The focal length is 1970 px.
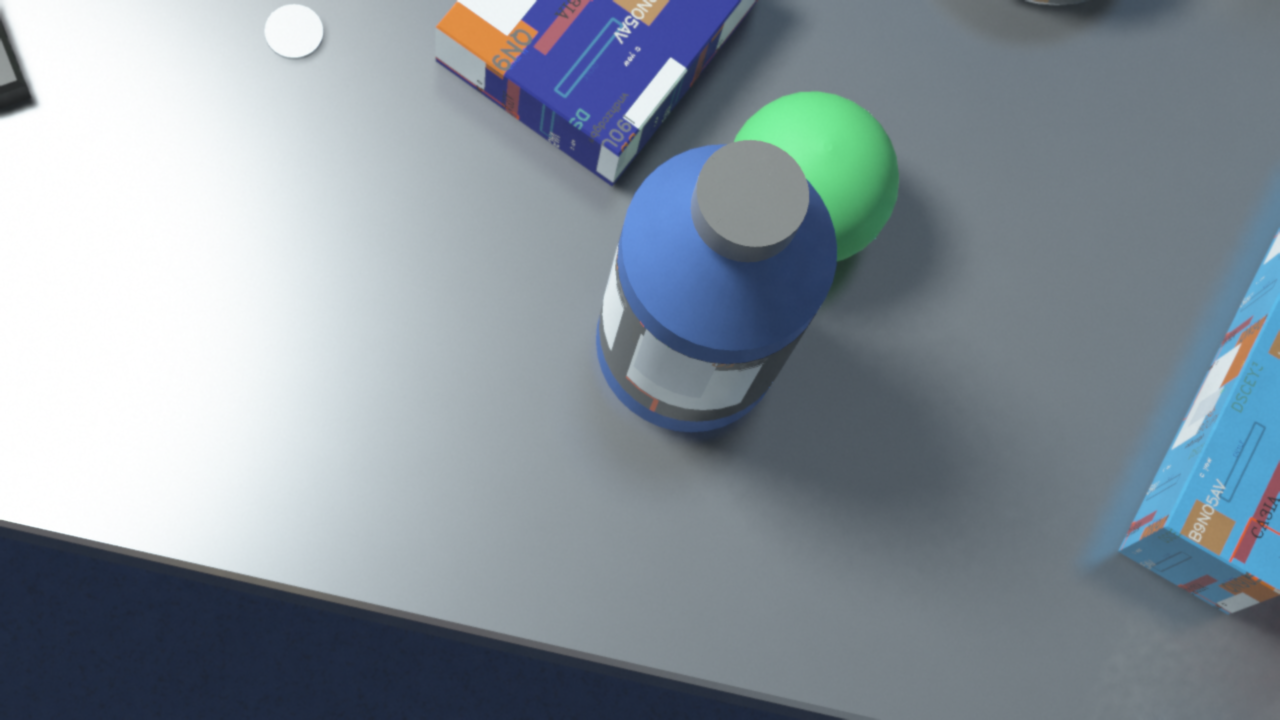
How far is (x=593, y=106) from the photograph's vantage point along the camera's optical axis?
0.645 meters

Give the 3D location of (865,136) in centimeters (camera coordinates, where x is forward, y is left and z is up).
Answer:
(62.5, -7.1, 7.1)

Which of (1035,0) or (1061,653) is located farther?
(1035,0)

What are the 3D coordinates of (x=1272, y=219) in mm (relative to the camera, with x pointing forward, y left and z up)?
(690, -221, 49)

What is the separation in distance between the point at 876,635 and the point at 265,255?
0.235 metres

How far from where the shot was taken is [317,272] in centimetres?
65.2

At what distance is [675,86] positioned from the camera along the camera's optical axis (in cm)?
65.3

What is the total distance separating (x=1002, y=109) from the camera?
69.1 cm

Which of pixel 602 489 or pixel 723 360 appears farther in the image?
pixel 602 489

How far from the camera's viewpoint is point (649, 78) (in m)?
0.650

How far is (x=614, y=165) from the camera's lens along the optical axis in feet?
2.135

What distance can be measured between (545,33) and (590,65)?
0.018 m

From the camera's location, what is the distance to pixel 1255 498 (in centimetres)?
61.5

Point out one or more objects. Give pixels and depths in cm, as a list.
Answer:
- bottle (713,284): 53.9 cm

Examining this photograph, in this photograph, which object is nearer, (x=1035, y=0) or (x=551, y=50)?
(x=551, y=50)

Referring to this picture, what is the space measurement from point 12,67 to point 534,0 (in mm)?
172

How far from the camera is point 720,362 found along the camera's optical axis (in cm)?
56.7

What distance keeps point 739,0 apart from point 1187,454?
209mm
